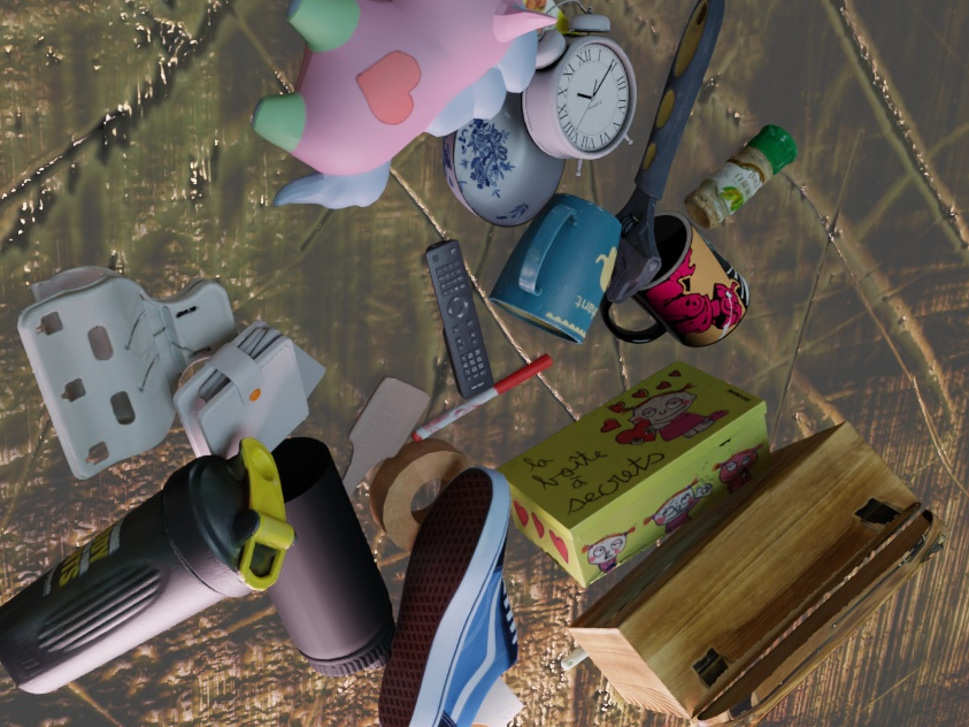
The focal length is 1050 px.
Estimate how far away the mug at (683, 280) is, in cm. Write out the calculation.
Edges: (692, 223), (619, 339)
True size parallel to the image plane: about 12.1 cm
Apparent size = sqrt((692 - 619)^2 + (339 - 223)^2) = 137 px
Distance = focal length * true size / apparent size = 1050 * 12.1 / 137 = 92.7 cm
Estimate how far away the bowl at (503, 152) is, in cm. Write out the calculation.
Edges: (471, 119), (535, 216)
True size parallel to the image plane: about 8.9 cm
Apparent size = sqrt((535 - 471)^2 + (216 - 119)^2) = 116 px
Distance = focal length * true size / apparent size = 1050 * 8.9 / 116 = 80.6 cm
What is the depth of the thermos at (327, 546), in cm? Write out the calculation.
Edges: (273, 449), (363, 670)
True size parallel to the image plane: about 18.8 cm
Apparent size = sqrt((363 - 273)^2 + (670 - 449)^2) = 239 px
Distance = focal length * true size / apparent size = 1050 * 18.8 / 239 = 82.6 cm
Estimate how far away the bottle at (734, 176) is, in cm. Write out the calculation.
Edges: (693, 220), (790, 134)
True size parallel to the image plane: about 11.7 cm
Apparent size = sqrt((790 - 693)^2 + (220 - 134)^2) = 130 px
Distance = focal length * true size / apparent size = 1050 * 11.7 / 130 = 94.5 cm
